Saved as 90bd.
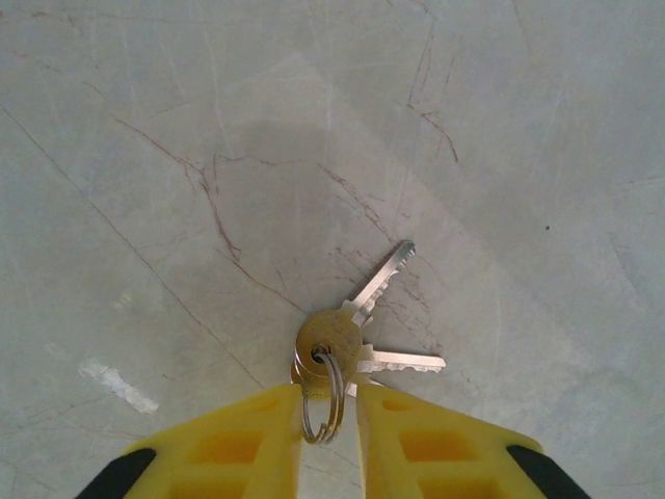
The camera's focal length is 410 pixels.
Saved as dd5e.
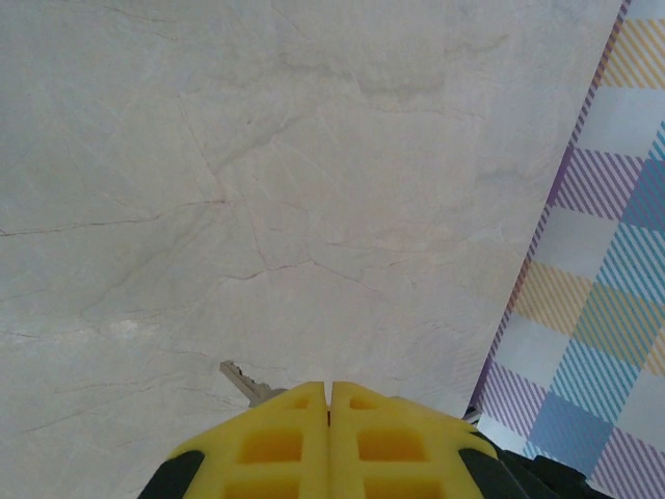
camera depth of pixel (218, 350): 25.6 cm
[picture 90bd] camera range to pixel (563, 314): 11.2 cm
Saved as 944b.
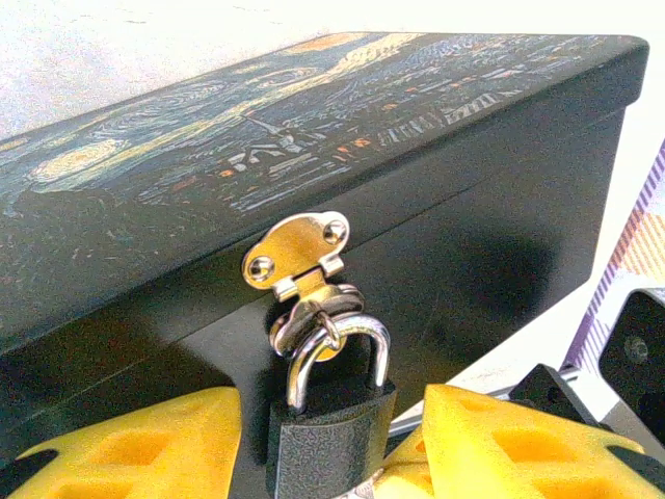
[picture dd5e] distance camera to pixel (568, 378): 58.8 cm
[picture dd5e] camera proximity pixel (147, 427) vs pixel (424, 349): pixel (147, 427)
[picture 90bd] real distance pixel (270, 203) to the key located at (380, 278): 3.3 cm
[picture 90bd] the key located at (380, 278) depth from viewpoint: 10.2 cm
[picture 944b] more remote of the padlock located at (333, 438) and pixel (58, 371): the padlock located at (333, 438)
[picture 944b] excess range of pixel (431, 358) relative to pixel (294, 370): 3.4 cm
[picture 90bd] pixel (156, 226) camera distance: 9.3 cm
